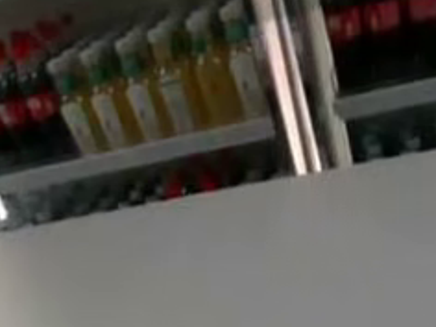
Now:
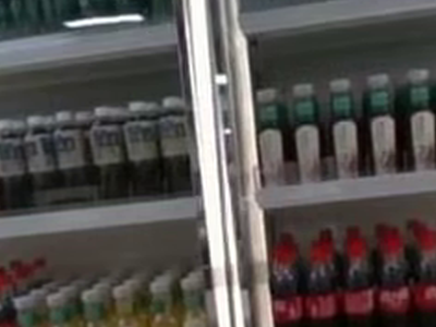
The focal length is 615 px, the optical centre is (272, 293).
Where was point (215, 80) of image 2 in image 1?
out of view
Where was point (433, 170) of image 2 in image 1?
out of view
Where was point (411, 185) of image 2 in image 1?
out of view
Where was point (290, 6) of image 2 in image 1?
out of view
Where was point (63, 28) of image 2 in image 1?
out of view
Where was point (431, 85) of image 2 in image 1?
out of view
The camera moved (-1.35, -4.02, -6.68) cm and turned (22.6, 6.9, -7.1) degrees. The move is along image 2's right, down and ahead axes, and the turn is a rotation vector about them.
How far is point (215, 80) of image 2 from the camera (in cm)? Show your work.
Match in image 1: out of view, so can't triangulate
Estimated depth ≈ 109.6 cm
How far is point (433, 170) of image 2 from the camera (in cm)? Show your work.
Match in image 1: out of view, so can't triangulate
Estimated depth ≈ 116.4 cm
